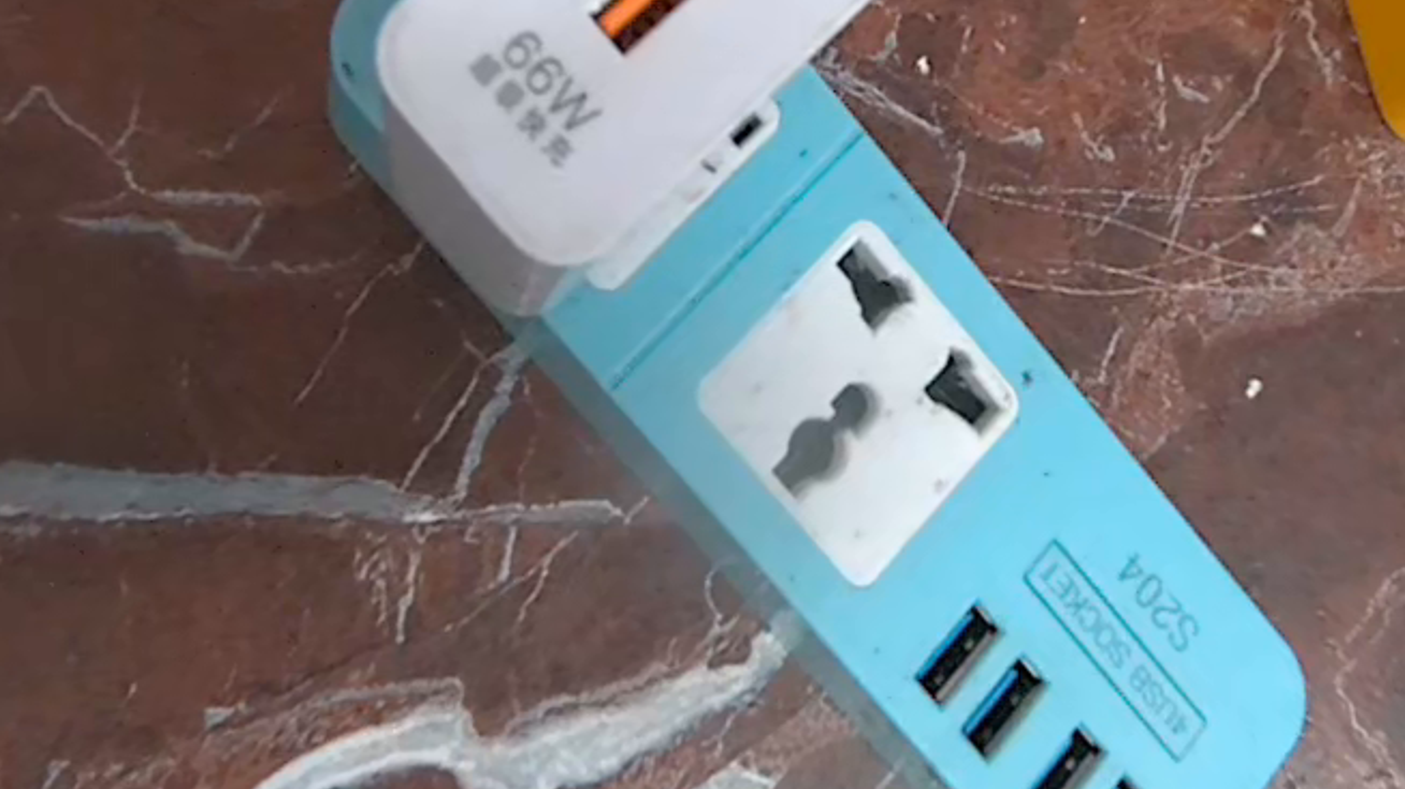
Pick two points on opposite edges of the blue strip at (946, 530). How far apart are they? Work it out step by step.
Actual size ≈ 5.1 cm
Endpoints: (801, 659), (1088, 405)
Apparent size = √((1088 - 801)² + (659 - 405)²) = 383 px
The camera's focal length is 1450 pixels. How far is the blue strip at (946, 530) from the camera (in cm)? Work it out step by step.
Distance = focal length · actual size / apparent size = 1450 · 5.1 / 383 = 19.3 cm
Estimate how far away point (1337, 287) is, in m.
0.253
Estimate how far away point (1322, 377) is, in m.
0.250
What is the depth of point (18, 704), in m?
0.185
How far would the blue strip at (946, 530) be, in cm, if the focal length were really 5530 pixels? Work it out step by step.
Distance = focal length · actual size / apparent size = 5530 · 5.1 / 383 = 73.6 cm
